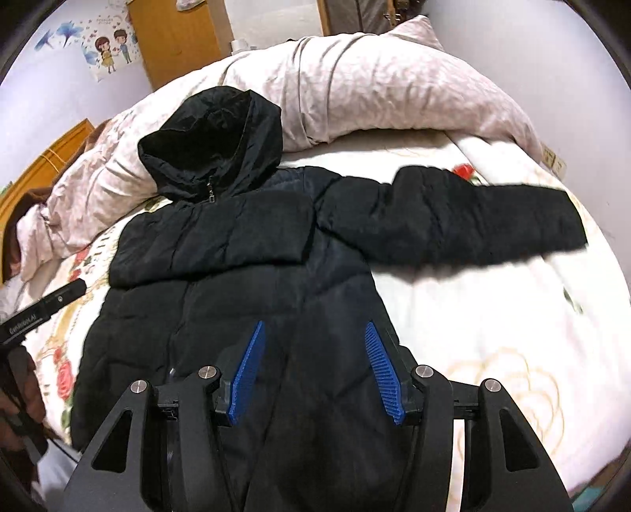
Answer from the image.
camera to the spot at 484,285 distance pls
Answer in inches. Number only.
9.9
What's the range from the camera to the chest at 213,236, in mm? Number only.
325
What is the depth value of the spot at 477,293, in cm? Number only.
24.9
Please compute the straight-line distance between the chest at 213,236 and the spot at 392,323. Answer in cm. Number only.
26.4
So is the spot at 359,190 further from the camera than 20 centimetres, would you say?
Yep
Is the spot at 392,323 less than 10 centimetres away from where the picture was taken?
Nope
